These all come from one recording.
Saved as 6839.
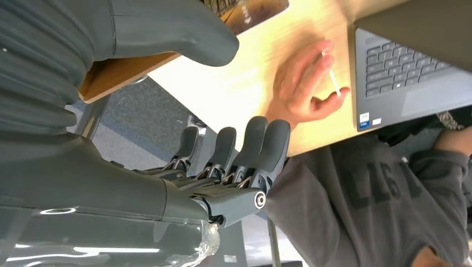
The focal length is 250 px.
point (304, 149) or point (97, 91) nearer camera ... point (97, 91)
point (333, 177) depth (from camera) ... 59.2 centimeters
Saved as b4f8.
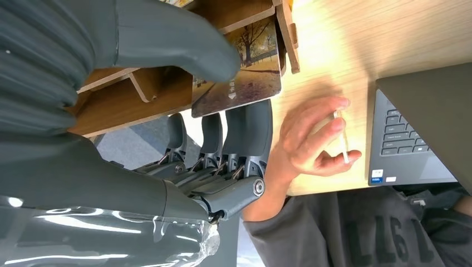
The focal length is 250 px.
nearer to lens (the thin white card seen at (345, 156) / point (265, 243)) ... the thin white card seen at (345, 156)
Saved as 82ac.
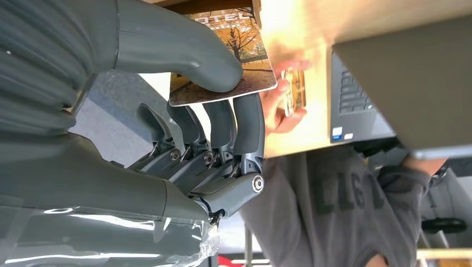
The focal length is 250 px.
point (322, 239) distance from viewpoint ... 57.3 centimeters
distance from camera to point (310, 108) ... 47.7 centimeters
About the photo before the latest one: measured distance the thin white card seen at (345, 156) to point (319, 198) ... 33.5 centimeters
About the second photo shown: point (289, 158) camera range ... 32.7 centimeters
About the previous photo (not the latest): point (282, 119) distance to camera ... 38.8 centimeters
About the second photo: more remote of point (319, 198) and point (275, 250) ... point (319, 198)
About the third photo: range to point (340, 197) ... 63.6 centimeters
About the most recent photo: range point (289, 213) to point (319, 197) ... 10.3 centimeters
